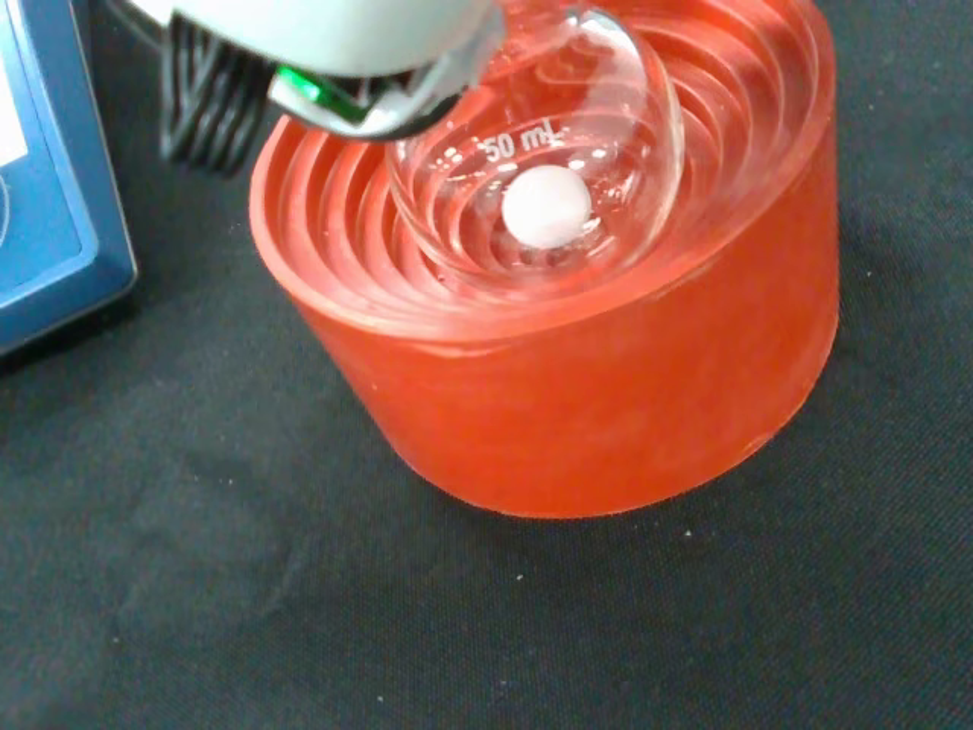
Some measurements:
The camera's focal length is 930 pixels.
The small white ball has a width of 14 millimetres.
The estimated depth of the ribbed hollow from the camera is 123 millimetres.
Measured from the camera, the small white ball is 142 millimetres away.
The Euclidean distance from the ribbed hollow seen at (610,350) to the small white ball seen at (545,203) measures 30 millimetres.
